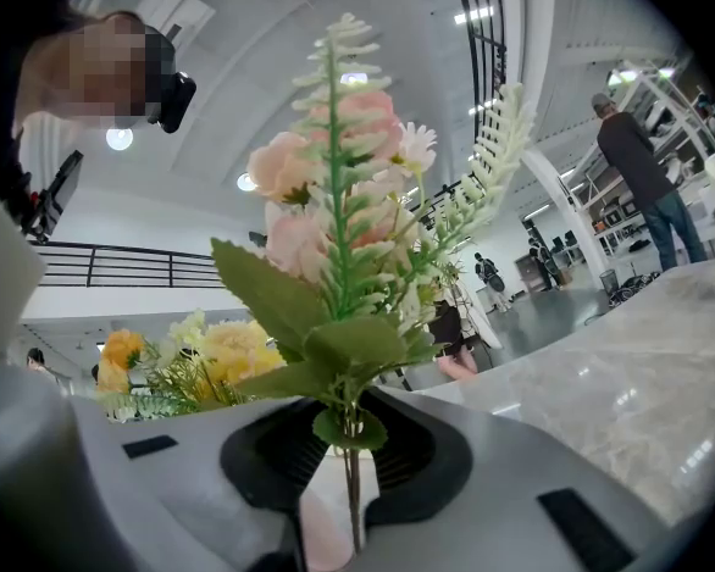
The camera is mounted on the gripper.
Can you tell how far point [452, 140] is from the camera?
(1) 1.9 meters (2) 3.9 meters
(2)

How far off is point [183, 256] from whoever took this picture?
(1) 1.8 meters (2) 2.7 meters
(2)

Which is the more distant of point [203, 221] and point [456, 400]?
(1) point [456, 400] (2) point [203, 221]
(2)

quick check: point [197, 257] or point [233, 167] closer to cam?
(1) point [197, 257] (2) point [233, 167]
(1)

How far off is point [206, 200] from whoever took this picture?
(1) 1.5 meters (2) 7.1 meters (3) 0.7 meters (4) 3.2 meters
(4)

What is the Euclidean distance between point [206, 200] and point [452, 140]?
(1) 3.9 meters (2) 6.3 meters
(2)

